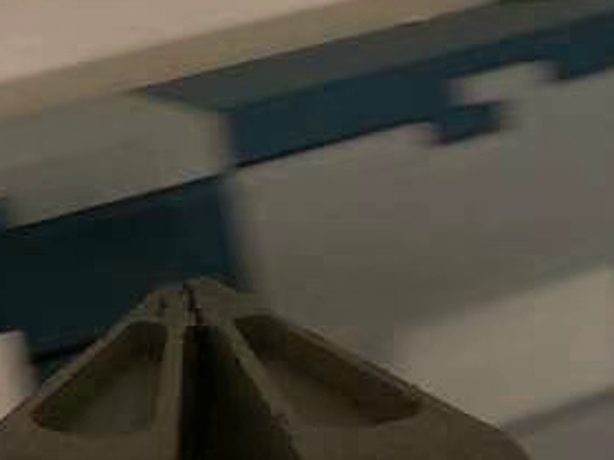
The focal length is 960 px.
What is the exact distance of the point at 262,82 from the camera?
0.585 ft

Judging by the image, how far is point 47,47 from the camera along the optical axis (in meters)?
0.23

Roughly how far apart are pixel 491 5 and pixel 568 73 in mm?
84

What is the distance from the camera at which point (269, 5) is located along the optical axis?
0.813ft

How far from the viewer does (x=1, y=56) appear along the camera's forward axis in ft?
0.73

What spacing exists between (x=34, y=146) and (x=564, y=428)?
114 millimetres

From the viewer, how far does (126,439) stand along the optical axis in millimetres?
88

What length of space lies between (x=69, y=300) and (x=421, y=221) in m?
0.06

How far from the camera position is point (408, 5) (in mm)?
263

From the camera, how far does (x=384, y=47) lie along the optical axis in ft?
0.63

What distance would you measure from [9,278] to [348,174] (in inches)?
2.39

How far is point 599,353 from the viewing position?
19.7 cm

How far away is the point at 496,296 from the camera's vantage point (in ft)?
0.61

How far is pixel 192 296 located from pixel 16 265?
0.115 ft

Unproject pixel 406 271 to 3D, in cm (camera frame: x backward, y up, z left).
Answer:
(-17.7, -0.7, -1.7)

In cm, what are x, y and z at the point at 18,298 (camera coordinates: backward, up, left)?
(-14.9, -1.1, 4.6)

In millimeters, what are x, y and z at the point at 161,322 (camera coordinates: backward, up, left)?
(-117, -11, 18)
